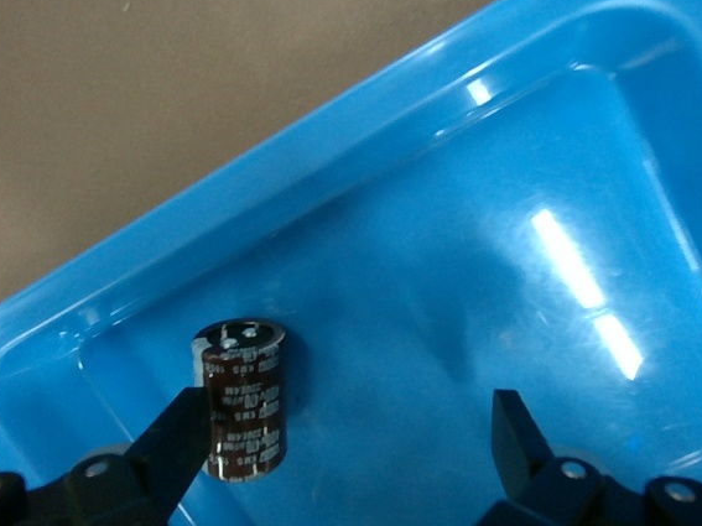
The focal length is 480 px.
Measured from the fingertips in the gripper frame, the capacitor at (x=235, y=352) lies 35mm to the left, 27mm up and 13mm back.
